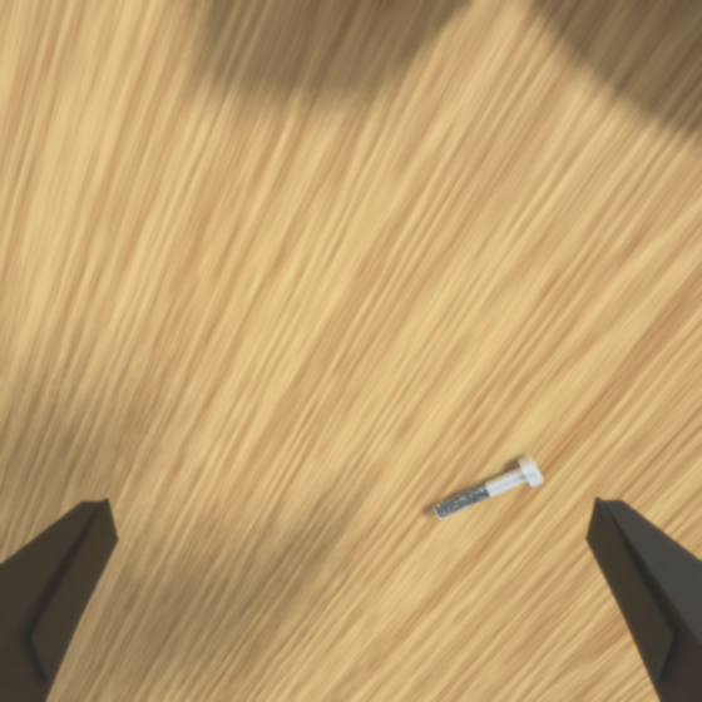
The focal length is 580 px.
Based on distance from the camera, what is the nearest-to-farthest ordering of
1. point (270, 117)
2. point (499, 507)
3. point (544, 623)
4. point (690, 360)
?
point (270, 117) < point (690, 360) < point (499, 507) < point (544, 623)

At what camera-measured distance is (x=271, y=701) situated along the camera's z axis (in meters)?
0.24

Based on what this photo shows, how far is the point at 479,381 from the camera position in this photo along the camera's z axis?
0.17m

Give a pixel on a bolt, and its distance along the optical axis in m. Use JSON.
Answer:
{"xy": [493, 488], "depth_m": 0.183}

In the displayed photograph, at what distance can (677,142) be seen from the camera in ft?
0.47

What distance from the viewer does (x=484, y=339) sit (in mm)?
169

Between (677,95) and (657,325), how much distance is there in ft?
0.20

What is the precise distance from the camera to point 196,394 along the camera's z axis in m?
0.18

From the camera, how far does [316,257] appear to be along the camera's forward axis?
16.1 cm

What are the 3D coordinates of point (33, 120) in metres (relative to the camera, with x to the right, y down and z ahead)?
(-0.082, -0.059, 0.150)

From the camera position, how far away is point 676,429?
178 millimetres

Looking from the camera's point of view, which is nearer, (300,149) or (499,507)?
(300,149)

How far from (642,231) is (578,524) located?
0.325 feet

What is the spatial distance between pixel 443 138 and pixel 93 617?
8.44 inches

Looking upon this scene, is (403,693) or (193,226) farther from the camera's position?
(403,693)

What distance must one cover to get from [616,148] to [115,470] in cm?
17.8

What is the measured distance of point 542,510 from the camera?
194mm

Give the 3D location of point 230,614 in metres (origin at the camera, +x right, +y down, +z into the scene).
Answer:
(-0.046, 0.100, 0.221)
